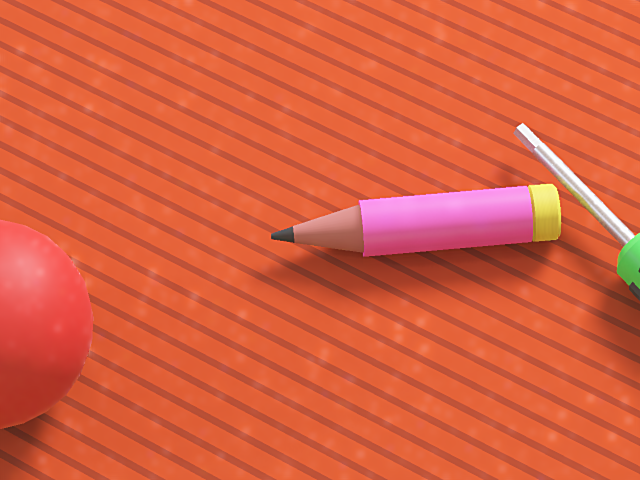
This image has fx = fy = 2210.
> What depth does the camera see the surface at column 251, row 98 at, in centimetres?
approximately 74.0cm
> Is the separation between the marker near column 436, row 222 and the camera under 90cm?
yes
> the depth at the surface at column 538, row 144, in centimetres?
approximately 71.4cm
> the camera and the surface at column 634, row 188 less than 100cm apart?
yes
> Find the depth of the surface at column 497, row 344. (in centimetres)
approximately 68.9cm
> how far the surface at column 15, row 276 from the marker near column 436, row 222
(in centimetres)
approximately 13.7cm
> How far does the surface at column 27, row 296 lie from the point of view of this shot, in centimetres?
approximately 63.7cm
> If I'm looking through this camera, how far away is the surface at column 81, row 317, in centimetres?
approximately 65.0cm
